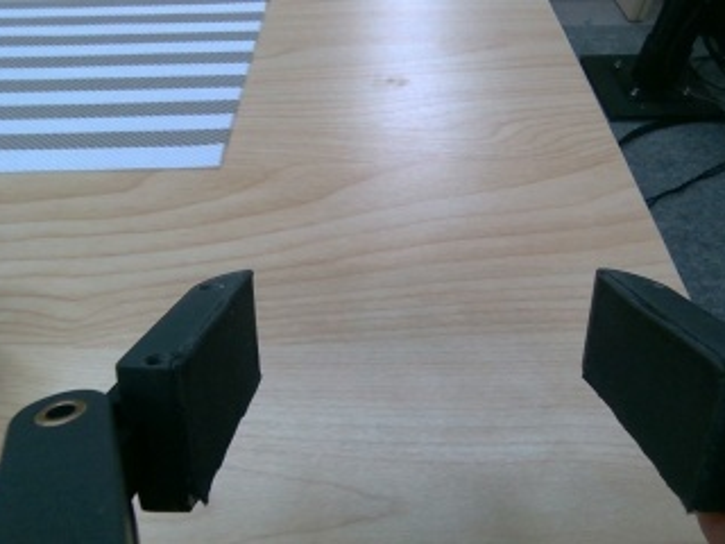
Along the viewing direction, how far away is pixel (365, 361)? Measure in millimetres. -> Measured from the camera, pixel (365, 361) is 154 mm away.
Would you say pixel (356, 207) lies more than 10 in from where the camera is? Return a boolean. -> false
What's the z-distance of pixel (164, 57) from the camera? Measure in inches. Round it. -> The depth of pixel (164, 57) is 11 in.
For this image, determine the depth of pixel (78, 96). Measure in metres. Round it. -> The camera sees pixel (78, 96) at a depth of 0.25 m.
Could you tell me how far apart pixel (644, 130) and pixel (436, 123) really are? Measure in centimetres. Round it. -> Pixel (644, 130) and pixel (436, 123) sit about 117 cm from each other.
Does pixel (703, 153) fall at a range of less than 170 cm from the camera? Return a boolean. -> true
